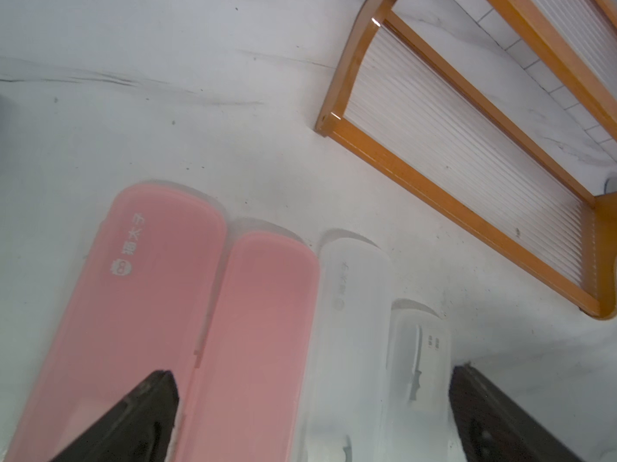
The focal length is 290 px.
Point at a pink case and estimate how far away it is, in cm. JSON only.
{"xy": [135, 312], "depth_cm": 18.1}
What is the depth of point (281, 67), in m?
0.278
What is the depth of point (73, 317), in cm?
16.7
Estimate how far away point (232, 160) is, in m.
0.239
